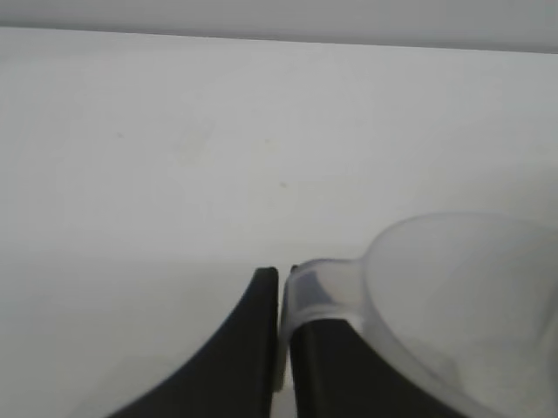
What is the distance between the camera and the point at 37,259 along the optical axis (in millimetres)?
208

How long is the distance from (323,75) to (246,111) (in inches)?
3.11

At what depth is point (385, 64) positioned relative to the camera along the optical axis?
36.6 cm

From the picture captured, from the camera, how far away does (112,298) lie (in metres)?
0.195

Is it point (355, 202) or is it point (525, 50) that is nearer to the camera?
point (355, 202)

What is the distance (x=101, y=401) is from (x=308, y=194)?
139 mm

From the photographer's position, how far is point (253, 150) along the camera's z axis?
27.5 cm

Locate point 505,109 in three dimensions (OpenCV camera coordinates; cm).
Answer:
(15.8, -6.3, 32.5)

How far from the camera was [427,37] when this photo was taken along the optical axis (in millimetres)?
388

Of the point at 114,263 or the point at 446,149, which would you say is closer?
the point at 114,263

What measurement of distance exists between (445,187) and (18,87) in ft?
0.946

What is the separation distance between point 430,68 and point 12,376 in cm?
33.9

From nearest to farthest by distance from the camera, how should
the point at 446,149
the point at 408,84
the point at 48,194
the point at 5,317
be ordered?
the point at 5,317, the point at 48,194, the point at 446,149, the point at 408,84

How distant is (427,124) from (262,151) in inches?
4.55

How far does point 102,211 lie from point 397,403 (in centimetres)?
20.3

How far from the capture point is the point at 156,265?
0.209 metres

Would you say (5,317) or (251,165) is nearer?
(5,317)

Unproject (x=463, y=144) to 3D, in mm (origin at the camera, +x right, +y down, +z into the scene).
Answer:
(115, -34, 291)

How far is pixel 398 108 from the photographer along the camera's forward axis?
319 millimetres

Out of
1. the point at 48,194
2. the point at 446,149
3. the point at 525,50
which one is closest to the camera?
the point at 48,194

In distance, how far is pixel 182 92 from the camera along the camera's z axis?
0.318m

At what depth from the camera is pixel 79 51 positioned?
35.3 cm

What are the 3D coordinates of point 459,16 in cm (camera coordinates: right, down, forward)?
(14.4, -15.0, 37.6)
